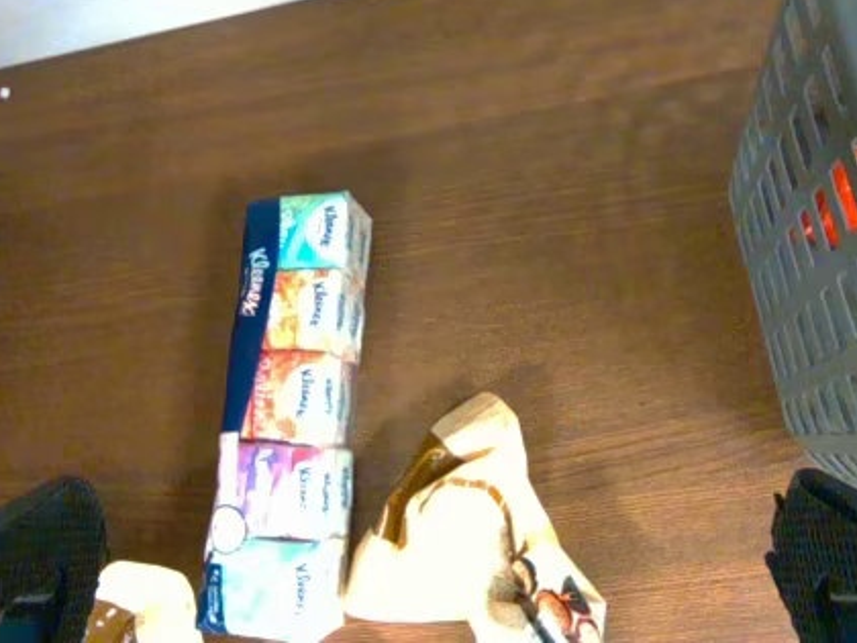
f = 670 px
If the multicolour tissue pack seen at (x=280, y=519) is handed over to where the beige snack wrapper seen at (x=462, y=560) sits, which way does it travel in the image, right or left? right
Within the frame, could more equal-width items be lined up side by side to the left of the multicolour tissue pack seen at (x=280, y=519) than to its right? no
